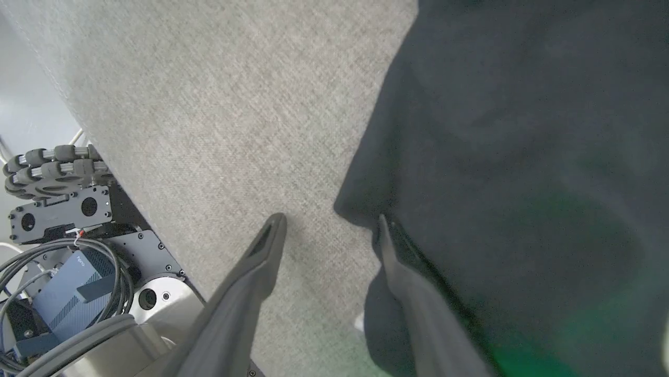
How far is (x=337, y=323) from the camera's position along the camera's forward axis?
11.9cm

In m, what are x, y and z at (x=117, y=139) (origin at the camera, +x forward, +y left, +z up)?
(0.135, 0.116, 0.026)

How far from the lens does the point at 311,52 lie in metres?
0.109

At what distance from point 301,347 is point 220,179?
0.090 m

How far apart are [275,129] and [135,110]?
0.079m

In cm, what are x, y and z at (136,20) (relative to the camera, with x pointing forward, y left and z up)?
(12.4, 9.8, 8.4)

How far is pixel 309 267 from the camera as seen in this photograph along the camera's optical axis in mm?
119

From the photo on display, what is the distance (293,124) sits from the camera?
114 millimetres

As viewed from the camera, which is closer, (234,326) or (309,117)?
(234,326)

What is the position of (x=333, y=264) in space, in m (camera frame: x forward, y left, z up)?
(0.117, 0.000, -0.035)

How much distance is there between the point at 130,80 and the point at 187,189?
2.53 inches

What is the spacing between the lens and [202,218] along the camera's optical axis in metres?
0.128

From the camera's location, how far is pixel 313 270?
119mm

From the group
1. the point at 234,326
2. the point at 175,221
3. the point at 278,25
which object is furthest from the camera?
the point at 175,221

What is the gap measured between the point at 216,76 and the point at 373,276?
11.6 centimetres

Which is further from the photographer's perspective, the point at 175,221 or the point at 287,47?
the point at 175,221

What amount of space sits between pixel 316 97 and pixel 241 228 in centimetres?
7.1

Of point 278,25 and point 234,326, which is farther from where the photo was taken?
point 278,25

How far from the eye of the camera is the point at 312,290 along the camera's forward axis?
0.394 feet

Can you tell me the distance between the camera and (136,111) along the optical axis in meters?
0.130

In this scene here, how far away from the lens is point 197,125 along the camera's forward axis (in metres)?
0.124

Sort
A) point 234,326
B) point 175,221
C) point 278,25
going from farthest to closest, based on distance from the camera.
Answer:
point 175,221 → point 278,25 → point 234,326

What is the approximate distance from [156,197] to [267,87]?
8.1 centimetres
